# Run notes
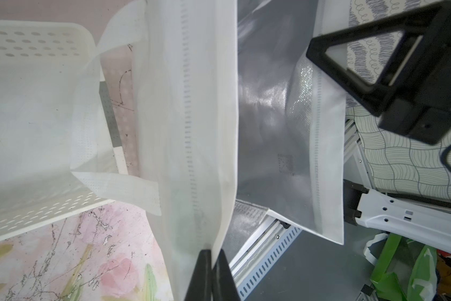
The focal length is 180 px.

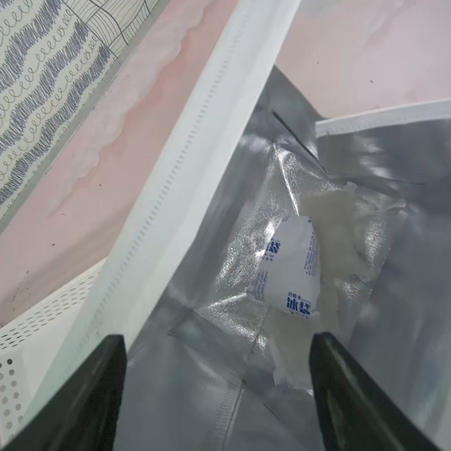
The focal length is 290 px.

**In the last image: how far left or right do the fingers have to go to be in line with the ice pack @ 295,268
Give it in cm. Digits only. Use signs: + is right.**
8.0

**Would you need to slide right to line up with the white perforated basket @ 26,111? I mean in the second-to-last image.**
No

